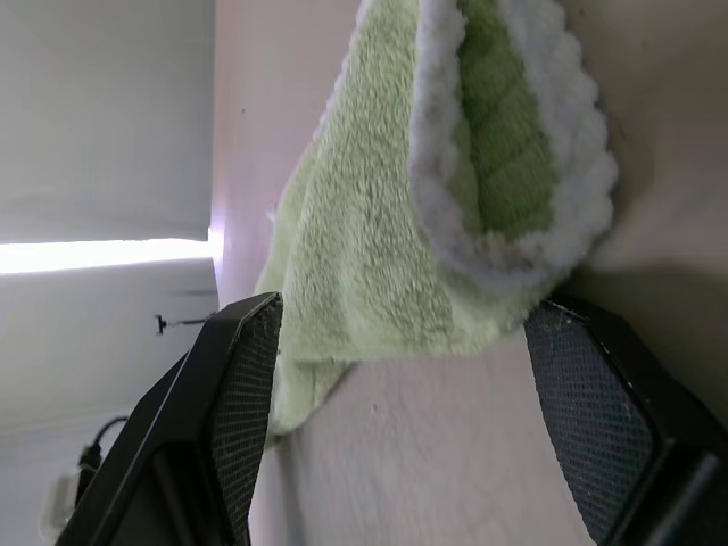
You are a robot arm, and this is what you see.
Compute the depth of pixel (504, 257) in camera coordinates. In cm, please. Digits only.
7.8
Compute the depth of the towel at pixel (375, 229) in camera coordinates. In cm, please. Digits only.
10.2
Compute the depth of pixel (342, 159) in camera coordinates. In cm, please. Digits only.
11.2
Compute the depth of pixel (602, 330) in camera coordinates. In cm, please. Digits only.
7.1
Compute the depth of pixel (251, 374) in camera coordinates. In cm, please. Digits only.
7.9
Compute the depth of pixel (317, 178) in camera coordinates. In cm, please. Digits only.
12.1
